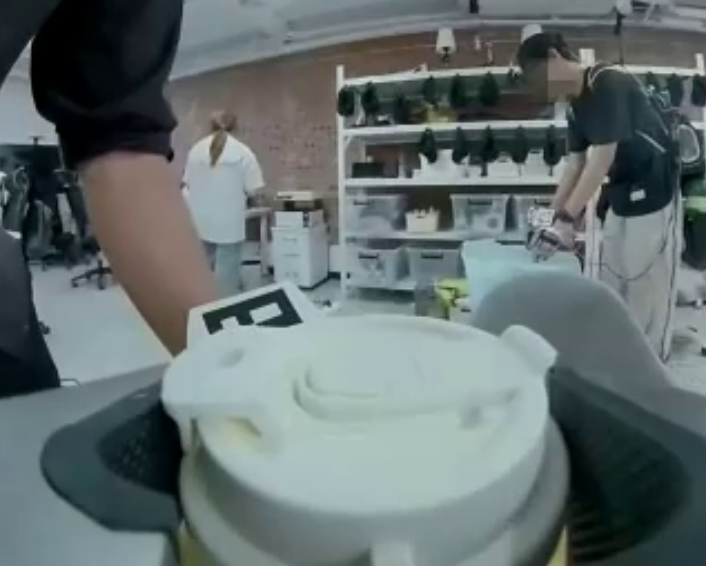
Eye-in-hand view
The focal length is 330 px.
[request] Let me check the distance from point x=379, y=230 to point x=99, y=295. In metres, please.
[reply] Roughly 2.95 m
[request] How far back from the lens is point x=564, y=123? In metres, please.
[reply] Roughly 2.05 m
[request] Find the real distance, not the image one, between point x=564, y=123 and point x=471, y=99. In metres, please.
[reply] Roughly 0.76 m
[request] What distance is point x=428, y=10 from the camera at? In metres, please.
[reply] Roughly 2.71 m
